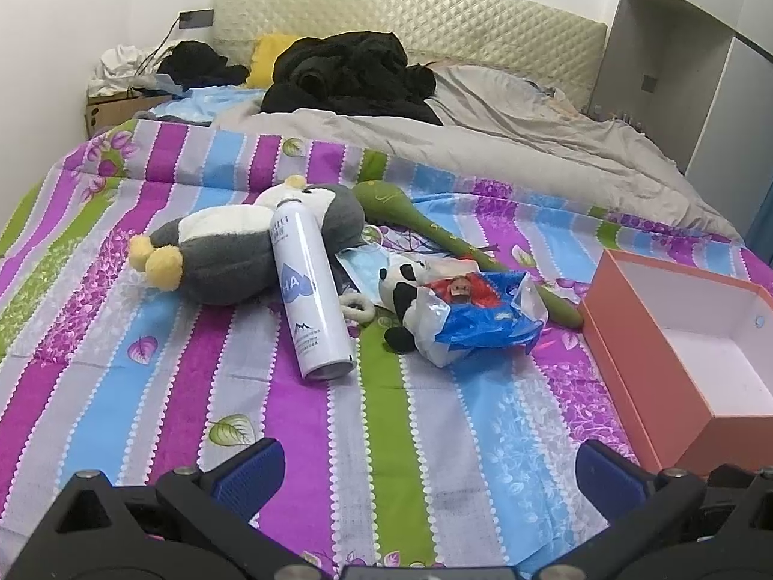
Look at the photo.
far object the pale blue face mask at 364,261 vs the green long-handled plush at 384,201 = green long-handled plush
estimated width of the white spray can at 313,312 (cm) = 6
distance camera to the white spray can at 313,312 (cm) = 47
